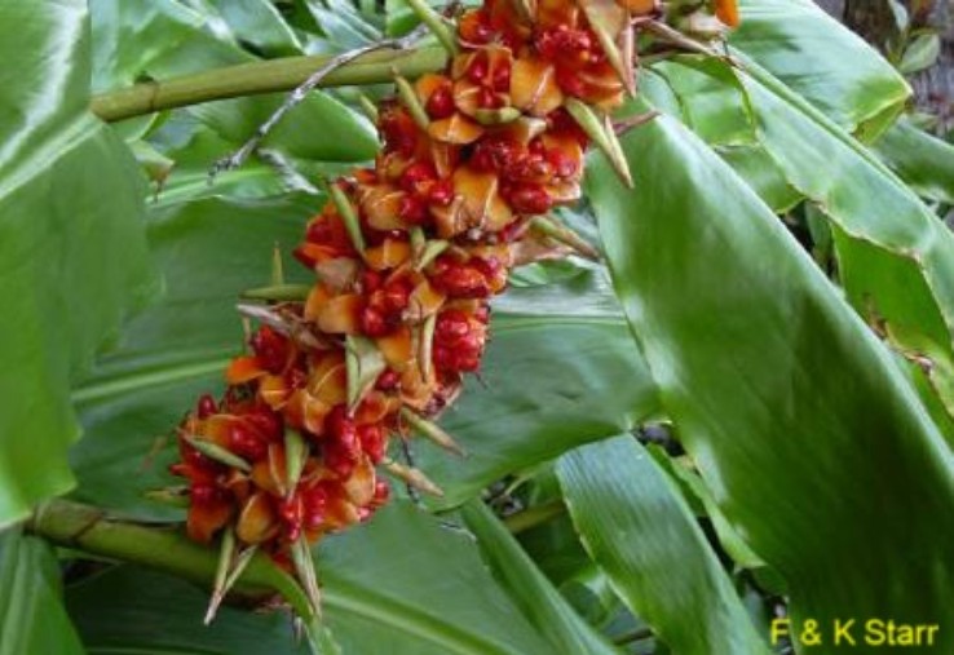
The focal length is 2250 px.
The plant stem at 261,80 is at a depth of 644 millimeters.
The green leaf at 197,336 is at a depth of 833 millimeters.
The green leaf at 197,336 is roughly 120 millimeters across.
